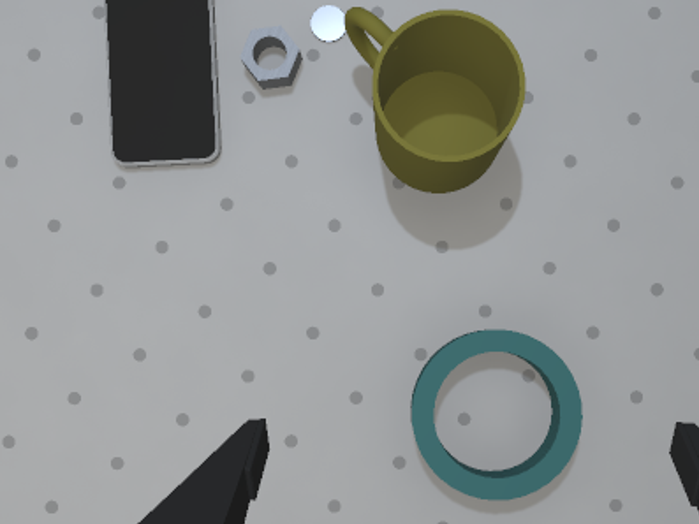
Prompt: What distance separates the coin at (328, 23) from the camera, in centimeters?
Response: Roughly 48.9 centimeters.

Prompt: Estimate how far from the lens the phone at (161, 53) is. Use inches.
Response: 19.2 inches from the camera.

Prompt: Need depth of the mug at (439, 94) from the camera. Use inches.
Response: Estimated at 18.9 inches.

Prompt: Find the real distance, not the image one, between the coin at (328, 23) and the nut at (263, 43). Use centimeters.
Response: Roughly 4.4 centimeters.

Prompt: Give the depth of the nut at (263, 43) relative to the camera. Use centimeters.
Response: Looks like 48.2 centimeters.

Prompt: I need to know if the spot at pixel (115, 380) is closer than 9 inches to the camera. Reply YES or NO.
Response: NO

